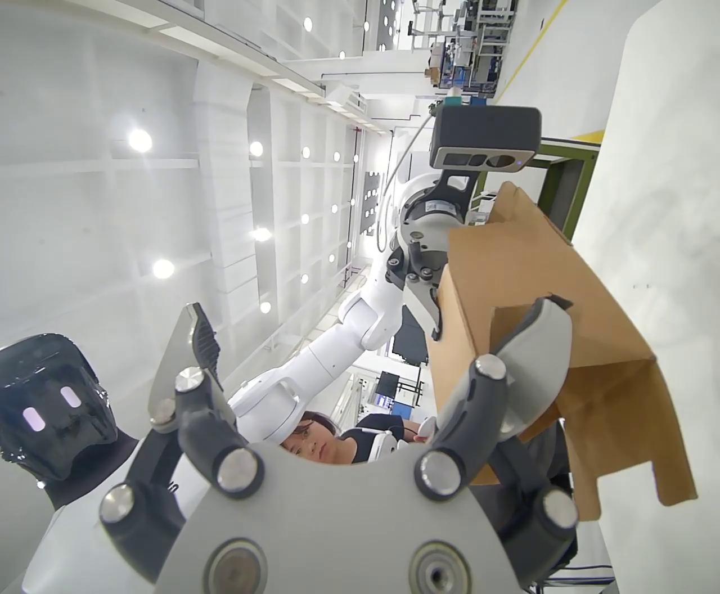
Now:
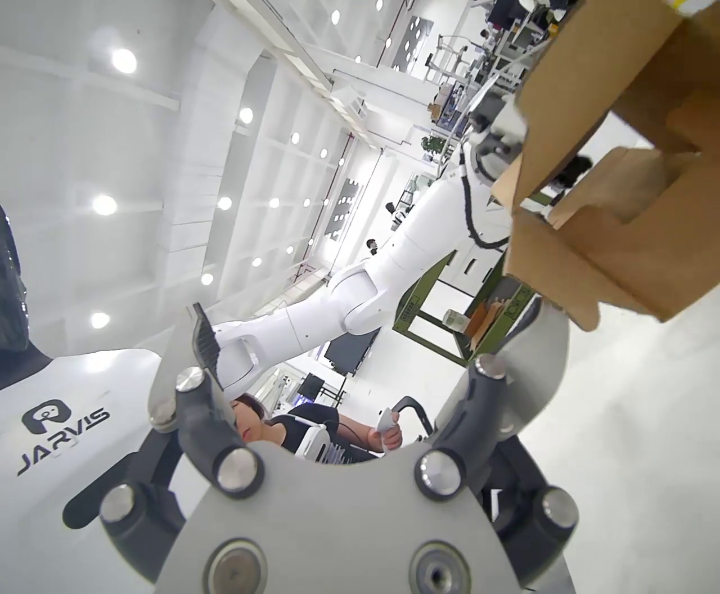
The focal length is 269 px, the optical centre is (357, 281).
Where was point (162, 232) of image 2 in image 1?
[217, 277]
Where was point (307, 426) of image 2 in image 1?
[374, 435]
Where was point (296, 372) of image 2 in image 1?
[369, 373]
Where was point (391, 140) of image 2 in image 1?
[399, 118]
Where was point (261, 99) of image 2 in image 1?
[265, 129]
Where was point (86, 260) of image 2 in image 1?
[164, 319]
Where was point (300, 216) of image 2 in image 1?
[332, 223]
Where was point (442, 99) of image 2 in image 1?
[437, 60]
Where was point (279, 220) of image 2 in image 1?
[314, 233]
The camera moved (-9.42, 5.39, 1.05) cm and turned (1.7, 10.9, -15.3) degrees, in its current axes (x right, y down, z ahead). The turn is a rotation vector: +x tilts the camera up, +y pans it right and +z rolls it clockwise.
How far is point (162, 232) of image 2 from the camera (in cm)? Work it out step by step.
In image 1: (217, 277)
Lens distortion: too large to triangulate
Depth by eye ≈ 368.8 cm
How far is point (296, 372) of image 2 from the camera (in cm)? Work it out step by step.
In image 1: (369, 373)
Lens distortion: small
With the camera's turn undone = (369, 373) rotated by (-1.7, -10.9, 15.3) degrees = (291, 377)
Parallax in x = 291 - 296 = -5 px, too small to triangulate
Depth by eye ≈ 488.2 cm
